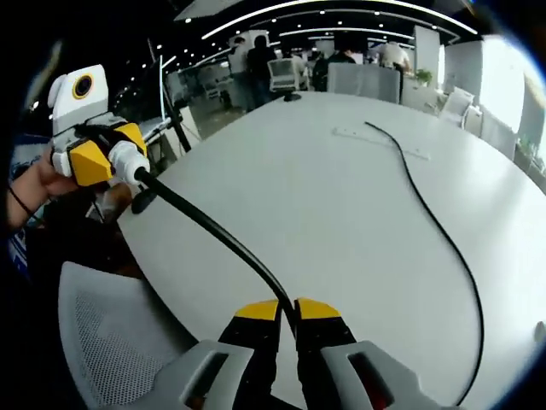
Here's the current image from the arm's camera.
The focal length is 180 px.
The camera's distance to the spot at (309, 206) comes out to 0.309 metres.
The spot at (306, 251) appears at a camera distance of 0.251 metres.
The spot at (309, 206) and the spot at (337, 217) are 0.053 metres apart.
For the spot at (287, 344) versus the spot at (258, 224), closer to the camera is the spot at (287, 344).
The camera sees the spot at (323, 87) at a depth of 1.958 metres.
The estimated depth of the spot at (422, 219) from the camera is 0.248 metres.
